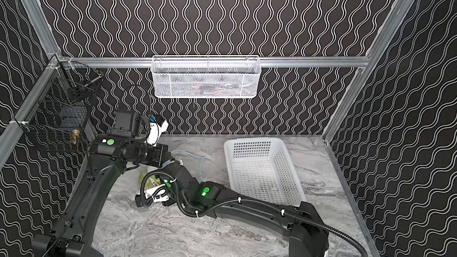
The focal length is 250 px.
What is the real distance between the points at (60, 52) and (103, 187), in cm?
71.5
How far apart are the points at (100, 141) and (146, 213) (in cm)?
49.7
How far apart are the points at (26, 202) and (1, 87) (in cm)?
35.5
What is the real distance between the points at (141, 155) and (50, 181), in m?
0.493
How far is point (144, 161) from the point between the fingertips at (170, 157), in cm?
12.8
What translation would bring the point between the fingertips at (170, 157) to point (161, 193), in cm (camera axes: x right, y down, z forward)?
-1.8, 10.6, -8.7
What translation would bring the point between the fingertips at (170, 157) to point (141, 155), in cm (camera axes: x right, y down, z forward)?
-6.2, -0.3, -13.5
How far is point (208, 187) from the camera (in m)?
0.611
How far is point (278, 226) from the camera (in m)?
0.500
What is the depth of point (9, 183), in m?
0.714
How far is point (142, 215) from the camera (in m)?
0.959
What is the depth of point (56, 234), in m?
0.431
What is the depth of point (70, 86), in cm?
99.5
